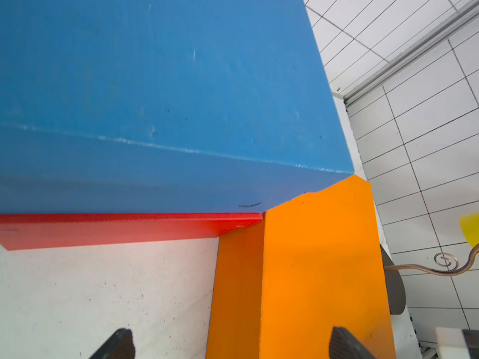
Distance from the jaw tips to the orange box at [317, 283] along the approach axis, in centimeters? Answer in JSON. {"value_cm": 17.2}
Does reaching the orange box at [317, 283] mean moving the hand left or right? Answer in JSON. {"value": "right"}
